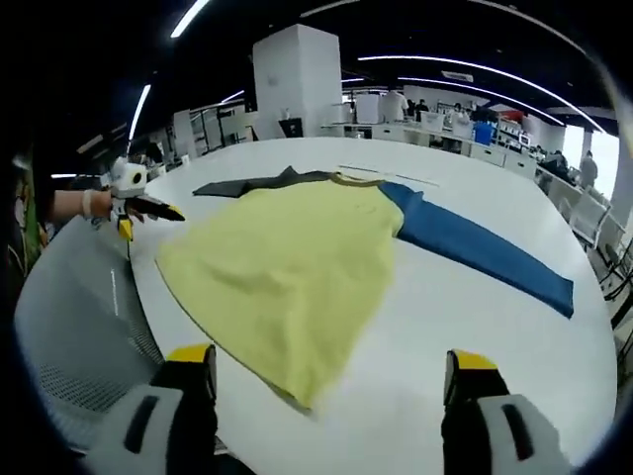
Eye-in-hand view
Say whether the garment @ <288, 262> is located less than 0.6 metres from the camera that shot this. yes
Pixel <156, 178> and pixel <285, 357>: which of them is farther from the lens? pixel <156, 178>
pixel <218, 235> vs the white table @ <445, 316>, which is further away The farther one is pixel <218, 235>.
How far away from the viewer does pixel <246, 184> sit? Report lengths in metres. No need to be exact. 0.45 metres from the camera.
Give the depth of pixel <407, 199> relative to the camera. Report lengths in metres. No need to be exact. Maybe 0.34 metres.
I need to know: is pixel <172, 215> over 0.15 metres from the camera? yes
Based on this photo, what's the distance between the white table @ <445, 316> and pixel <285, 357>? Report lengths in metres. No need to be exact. Looks like 0.15 metres.
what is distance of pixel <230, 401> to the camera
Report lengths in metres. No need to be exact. It's 0.12 metres away.
